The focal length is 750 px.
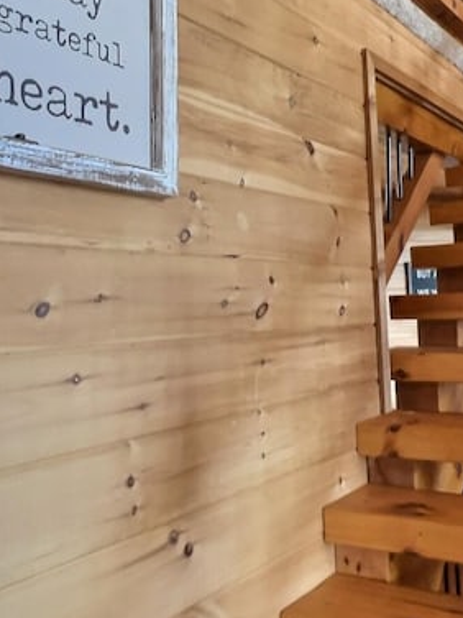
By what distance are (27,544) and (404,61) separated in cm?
202

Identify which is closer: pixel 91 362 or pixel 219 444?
pixel 91 362

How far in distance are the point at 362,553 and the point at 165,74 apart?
1.27 meters

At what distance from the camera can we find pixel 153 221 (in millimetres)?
1362

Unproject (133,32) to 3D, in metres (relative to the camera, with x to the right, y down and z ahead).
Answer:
(-0.17, -0.49, 1.28)

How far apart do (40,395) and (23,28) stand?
54cm

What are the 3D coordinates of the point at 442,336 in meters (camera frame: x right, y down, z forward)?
(0.77, 0.09, 2.71)

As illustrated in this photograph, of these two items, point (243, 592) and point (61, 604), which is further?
point (243, 592)

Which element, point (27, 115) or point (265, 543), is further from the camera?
point (265, 543)

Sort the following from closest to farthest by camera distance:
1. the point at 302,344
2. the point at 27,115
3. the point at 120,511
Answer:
the point at 27,115, the point at 120,511, the point at 302,344

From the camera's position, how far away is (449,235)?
654 cm

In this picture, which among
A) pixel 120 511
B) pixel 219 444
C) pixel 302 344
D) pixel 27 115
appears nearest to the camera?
pixel 27 115

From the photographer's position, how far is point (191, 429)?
4.81 feet

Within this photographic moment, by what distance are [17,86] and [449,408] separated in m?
1.84

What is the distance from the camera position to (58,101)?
1146 millimetres

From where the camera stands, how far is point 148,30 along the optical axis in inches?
51.3

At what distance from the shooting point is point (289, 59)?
180 cm

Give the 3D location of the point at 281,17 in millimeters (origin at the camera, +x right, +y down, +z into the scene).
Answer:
(123, -718, 1769)

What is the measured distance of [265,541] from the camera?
168 cm

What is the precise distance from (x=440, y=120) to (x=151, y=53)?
1882 mm

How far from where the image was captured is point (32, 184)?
1.13m

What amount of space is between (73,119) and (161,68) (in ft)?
0.77

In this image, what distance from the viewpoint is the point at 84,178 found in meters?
1.18
